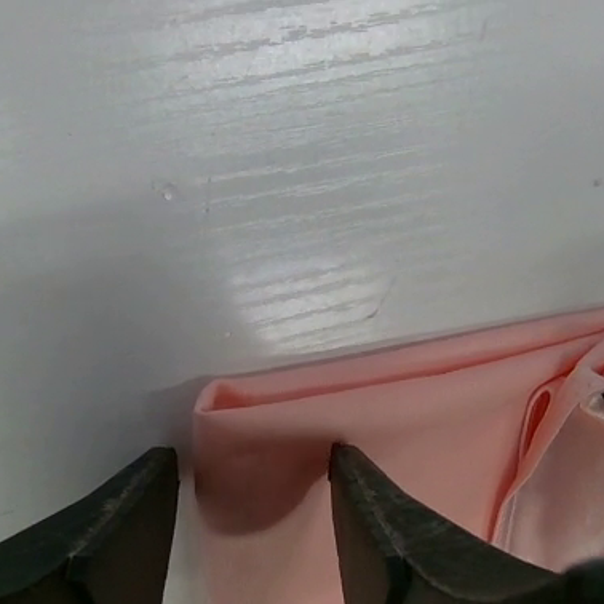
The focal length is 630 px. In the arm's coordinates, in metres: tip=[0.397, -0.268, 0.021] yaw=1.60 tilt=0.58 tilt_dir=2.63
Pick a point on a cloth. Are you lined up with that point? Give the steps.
Cloth: pixel (489, 424)
Where the gripper would land: (249, 450)
Error right in the picture ≈ 0.070 m
Error up in the picture ≈ -0.004 m
Picture right, in the arm's axes = (cos(yaw), sin(yaw)) = (cos(1.60), sin(1.60)) = (-0.029, 1.000)
Picture up, in the arm's axes = (-sin(yaw), cos(yaw)) = (-1.000, -0.029)
Move = error right · picture right + error up · picture up = 0.070 · (-0.029, 1.000) + (-0.004) · (-1.000, -0.029) = (0.002, 0.070) m
Goal = tip + move = (0.397, -0.268) + (0.002, 0.070) = (0.399, -0.198) m
Length of the move = √(0.002² + 0.070²) = 0.070 m
Lined up (within 0.02 m)? 0.070 ≥ 0.02, so no
